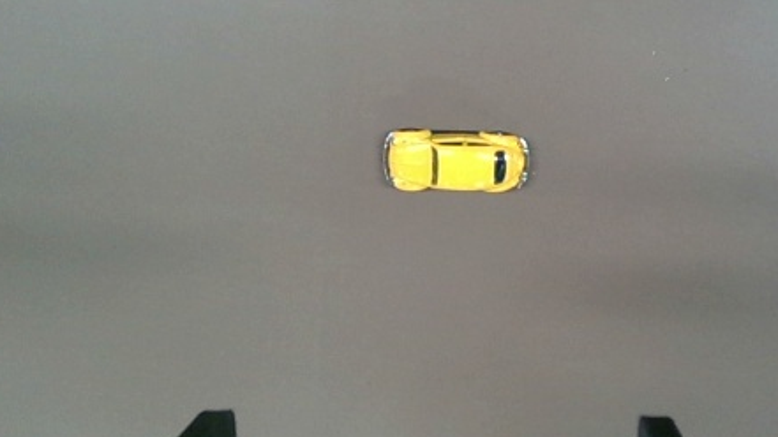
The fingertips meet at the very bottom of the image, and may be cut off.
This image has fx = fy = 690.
The gripper's remaining advance to be level with the yellow beetle car is 35.2 cm.
